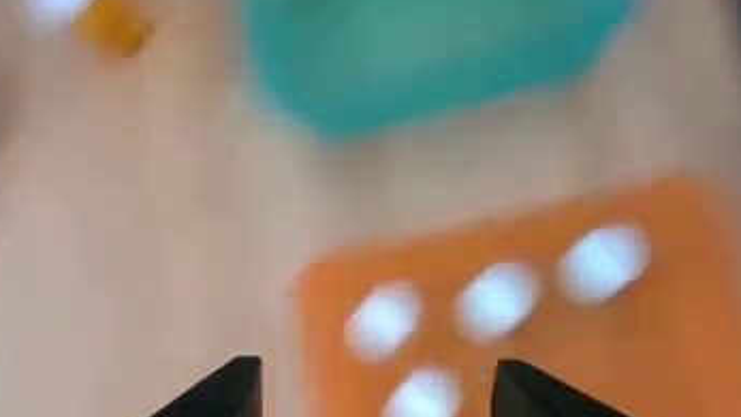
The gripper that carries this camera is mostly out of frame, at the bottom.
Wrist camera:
(1) What's the left-right, up-down, front-back correction to get the jaws on the small bottle @ (x=80, y=1)? Report lengths in centimetres. Just the number. Positive means right and up and forward.
Solution: -14.9, 7.1, 33.4
